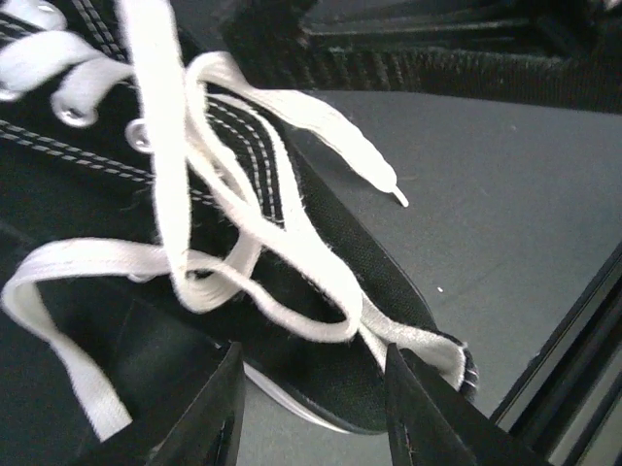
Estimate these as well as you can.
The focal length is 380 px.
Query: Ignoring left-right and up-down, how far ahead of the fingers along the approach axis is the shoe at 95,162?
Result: The fingertips would come level with the shoe at 95,162 after a forward move of 2.3 cm.
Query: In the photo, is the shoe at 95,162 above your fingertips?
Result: Yes.
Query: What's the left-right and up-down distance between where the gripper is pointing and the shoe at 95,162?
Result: Depth aside, aligning with the shoe at 95,162 needs a move of 5.6 cm left and 4.6 cm up.
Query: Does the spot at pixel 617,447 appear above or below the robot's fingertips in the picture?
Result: In the picture, the spot at pixel 617,447 is below the robot's fingertips.
